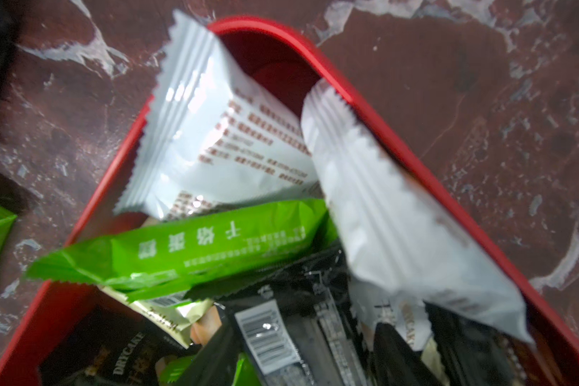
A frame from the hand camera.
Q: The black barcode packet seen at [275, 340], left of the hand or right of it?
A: Left.
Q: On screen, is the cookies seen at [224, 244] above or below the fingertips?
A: Above.
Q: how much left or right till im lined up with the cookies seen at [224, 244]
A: 2.4 centimetres left.
